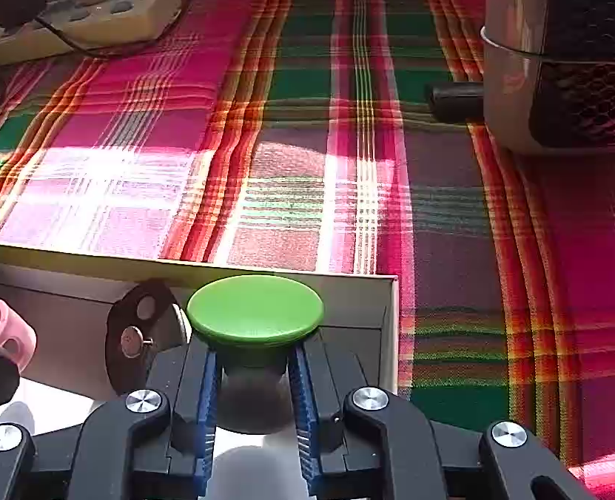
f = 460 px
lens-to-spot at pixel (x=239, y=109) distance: 10in
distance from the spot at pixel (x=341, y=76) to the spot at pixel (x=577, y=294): 7in
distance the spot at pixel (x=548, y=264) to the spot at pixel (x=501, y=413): 3in
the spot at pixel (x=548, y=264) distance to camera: 7in
